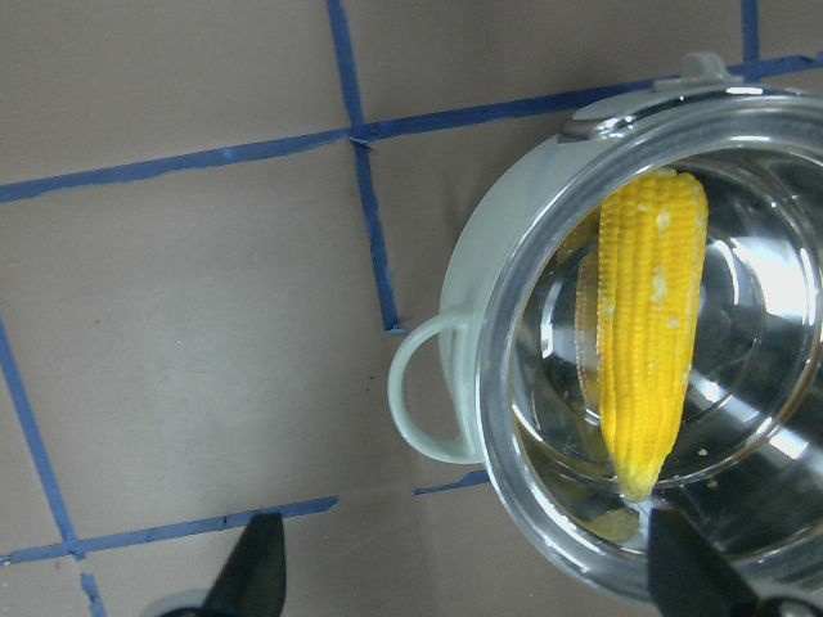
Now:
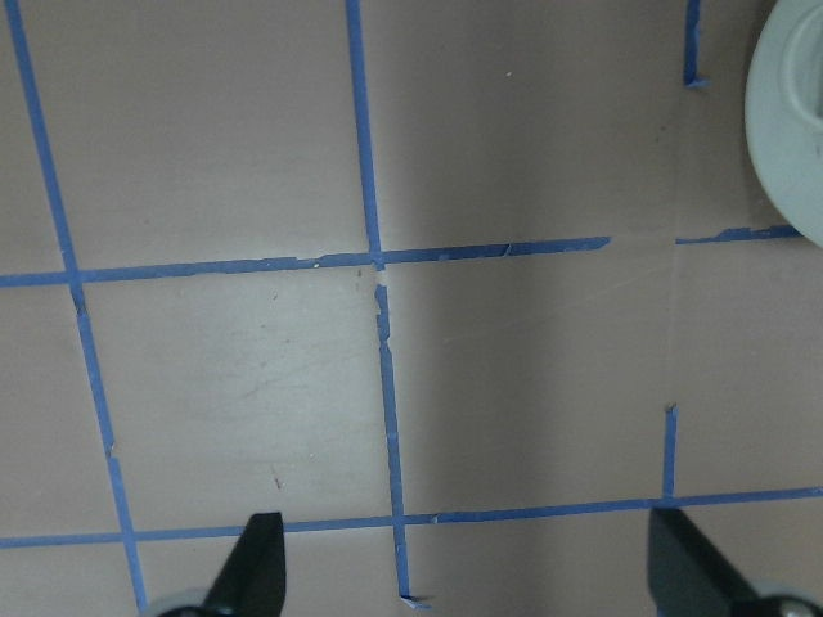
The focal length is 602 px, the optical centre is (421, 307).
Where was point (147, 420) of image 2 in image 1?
out of view
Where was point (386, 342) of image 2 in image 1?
out of view
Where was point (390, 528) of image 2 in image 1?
out of view
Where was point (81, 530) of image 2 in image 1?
out of view
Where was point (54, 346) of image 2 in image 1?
out of view
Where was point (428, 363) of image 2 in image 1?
out of view
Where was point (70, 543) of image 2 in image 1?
out of view
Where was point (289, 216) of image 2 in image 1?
out of view
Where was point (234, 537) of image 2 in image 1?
out of view
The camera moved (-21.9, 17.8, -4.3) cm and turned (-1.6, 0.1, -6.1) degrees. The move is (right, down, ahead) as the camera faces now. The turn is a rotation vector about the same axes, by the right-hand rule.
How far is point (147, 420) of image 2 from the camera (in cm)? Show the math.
Match in image 1: out of view, so can't triangulate
Depth by eye ~ 50.4 cm
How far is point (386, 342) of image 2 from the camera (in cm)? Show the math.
Match in image 1: out of view, so can't triangulate
Depth by eye ~ 49.0 cm
